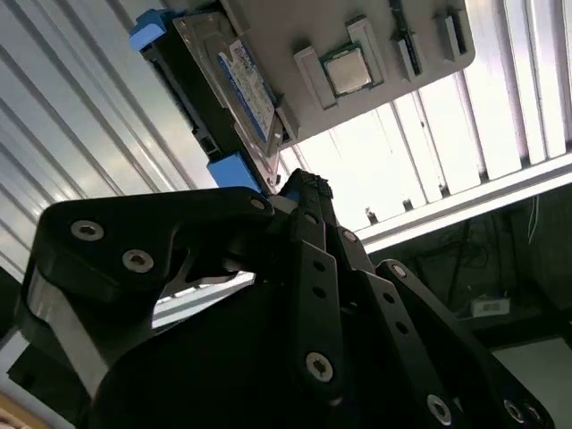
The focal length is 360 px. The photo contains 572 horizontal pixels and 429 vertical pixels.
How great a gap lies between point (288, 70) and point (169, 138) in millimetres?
138

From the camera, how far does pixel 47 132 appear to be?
358 millimetres

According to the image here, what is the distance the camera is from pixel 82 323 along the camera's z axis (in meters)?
0.065

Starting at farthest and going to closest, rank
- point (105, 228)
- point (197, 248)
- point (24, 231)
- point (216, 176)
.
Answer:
point (24, 231), point (216, 176), point (197, 248), point (105, 228)

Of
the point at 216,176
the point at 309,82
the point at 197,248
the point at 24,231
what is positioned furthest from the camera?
the point at 24,231

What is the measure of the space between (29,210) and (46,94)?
0.493 ft

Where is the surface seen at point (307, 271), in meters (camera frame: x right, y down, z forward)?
(0.006, 0.014, 0.088)

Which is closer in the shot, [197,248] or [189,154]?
[197,248]

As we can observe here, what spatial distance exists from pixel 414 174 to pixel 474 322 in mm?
1532

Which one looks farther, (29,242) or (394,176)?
(29,242)

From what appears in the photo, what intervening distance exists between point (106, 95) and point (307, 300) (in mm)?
337

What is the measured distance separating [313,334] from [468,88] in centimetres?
32.5

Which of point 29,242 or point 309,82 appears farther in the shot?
point 29,242

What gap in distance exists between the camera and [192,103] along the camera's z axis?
180 mm

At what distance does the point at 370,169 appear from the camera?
0.364 metres

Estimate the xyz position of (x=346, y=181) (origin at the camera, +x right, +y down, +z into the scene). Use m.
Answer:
(0.065, -0.033, 0.373)

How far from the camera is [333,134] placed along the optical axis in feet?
1.134

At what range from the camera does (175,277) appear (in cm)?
9.2

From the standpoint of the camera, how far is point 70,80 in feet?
1.082

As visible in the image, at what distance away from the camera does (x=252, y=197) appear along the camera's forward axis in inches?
4.47

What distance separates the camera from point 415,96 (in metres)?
0.324

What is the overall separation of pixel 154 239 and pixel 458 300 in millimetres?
1699

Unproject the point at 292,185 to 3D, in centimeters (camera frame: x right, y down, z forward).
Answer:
(0.4, -1.2, 15.7)
